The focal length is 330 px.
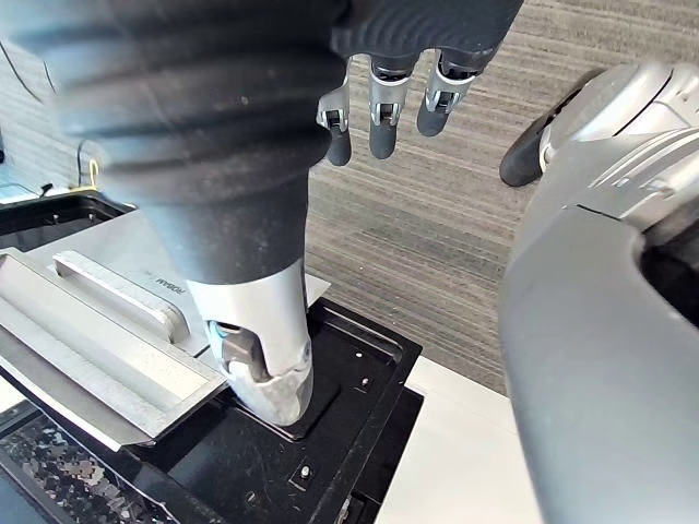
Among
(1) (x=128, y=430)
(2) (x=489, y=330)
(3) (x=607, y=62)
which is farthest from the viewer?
(2) (x=489, y=330)

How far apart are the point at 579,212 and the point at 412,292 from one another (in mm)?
638

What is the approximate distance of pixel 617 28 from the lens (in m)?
0.473

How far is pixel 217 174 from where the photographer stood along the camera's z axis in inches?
2.20

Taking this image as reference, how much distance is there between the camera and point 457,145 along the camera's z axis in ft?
2.026

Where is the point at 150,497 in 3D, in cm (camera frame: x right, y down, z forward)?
(-14.1, 16.3, 24.1)

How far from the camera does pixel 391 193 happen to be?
70.3cm

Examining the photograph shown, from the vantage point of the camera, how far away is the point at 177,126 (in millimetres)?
50

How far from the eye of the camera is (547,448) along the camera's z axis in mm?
84

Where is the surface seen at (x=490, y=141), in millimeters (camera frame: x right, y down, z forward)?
(264, -236, 593)

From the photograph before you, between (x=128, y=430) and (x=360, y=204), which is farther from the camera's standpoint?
(x=360, y=204)

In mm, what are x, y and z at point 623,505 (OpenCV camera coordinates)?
(57, 47, 66)

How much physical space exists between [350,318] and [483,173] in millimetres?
383

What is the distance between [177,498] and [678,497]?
29.0 cm

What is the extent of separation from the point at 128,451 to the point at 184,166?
29.5cm

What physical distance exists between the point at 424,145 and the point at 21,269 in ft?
2.065

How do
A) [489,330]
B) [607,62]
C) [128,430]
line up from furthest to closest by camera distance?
1. [489,330]
2. [607,62]
3. [128,430]

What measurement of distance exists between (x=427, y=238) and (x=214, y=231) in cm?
68.7

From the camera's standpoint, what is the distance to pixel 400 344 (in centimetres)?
46.2

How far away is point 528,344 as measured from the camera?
0.356 ft

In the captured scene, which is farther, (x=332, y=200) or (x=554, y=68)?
(x=332, y=200)

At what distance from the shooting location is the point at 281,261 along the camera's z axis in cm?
6.9
